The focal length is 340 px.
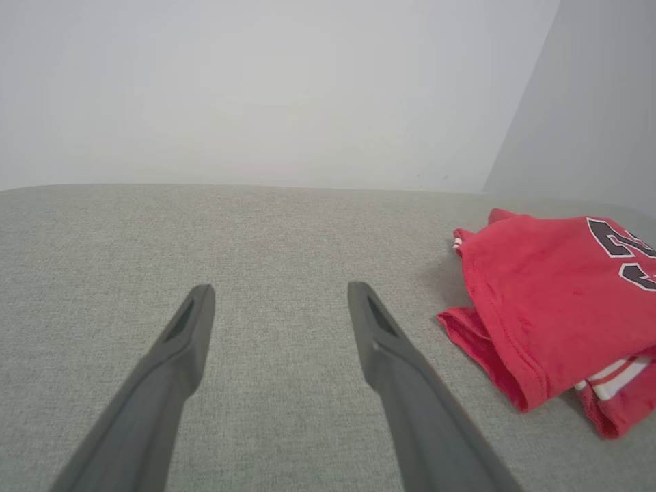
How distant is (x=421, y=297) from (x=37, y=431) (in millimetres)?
286

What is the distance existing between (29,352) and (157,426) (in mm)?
219

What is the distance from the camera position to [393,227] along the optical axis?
395 millimetres

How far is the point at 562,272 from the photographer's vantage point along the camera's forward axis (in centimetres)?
29.1

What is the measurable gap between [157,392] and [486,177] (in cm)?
87.1

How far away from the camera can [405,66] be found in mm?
645

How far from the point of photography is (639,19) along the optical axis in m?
0.69

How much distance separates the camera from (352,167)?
0.73 metres

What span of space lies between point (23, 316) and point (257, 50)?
534 mm

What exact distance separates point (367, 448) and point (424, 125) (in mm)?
657

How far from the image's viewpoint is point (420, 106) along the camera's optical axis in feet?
2.27

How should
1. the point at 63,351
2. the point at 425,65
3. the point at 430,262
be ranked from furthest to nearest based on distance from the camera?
the point at 425,65 → the point at 430,262 → the point at 63,351

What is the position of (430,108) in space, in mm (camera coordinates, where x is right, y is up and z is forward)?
(202, 273, 698)

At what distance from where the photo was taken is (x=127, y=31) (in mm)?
504

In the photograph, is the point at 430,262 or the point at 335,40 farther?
the point at 335,40

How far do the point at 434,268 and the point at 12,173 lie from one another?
2.468 ft

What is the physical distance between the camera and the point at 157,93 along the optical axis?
56.1 cm

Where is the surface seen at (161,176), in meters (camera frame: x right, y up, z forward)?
(-0.330, 0.139, 0.635)

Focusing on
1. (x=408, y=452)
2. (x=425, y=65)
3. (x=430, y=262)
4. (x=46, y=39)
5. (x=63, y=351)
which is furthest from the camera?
(x=425, y=65)

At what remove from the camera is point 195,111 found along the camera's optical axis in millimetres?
592

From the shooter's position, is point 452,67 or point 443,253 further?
point 452,67

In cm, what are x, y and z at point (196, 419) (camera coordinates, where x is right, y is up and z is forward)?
(-7.7, -10.3, 18.5)

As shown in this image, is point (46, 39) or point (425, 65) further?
point (425, 65)
